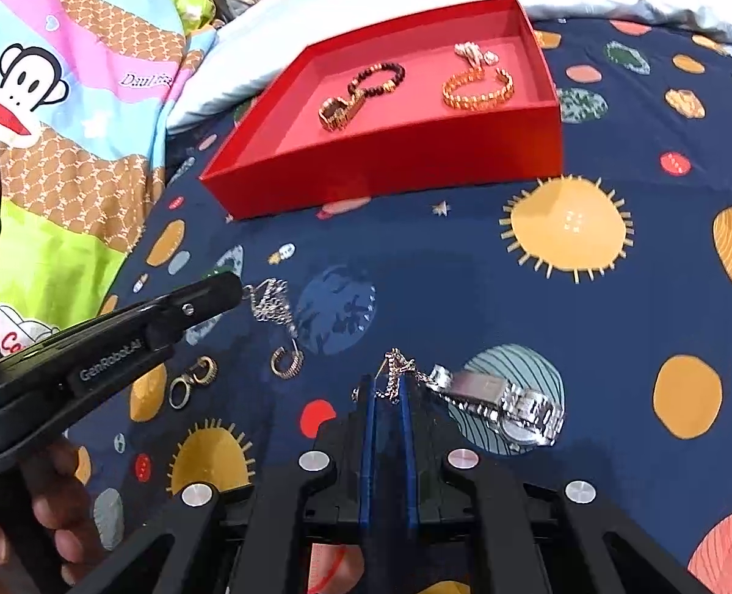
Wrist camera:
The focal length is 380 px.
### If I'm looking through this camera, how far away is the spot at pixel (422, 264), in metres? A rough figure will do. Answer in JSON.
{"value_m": 0.20}

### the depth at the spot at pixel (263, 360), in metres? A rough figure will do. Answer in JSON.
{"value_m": 0.21}

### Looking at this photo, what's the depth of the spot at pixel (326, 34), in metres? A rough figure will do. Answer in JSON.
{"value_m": 0.40}

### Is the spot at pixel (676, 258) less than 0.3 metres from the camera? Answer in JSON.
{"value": true}

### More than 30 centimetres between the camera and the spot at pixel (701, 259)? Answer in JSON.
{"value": false}

